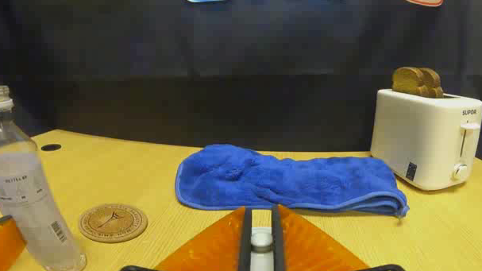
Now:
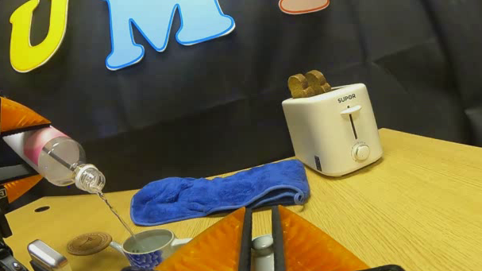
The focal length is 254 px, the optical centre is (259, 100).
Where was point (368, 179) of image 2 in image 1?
[456, 201]
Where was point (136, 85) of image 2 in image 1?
[214, 25]
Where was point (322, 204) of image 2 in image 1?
[418, 220]
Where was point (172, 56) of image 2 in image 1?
[268, 4]
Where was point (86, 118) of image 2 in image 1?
[141, 49]
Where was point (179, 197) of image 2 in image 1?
[242, 176]
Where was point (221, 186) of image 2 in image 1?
[300, 174]
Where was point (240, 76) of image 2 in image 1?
[340, 49]
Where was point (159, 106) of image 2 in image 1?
[236, 57]
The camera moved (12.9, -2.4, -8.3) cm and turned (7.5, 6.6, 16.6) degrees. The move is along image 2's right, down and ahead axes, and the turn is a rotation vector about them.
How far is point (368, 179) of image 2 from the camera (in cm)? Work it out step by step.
Match in image 1: (456, 201)
Lens distortion: too large to triangulate
Estimated depth ≈ 35.7 cm
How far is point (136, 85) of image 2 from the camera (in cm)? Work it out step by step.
Match in image 1: (214, 25)
Lens distortion: too large to triangulate
Estimated depth ≈ 61.3 cm
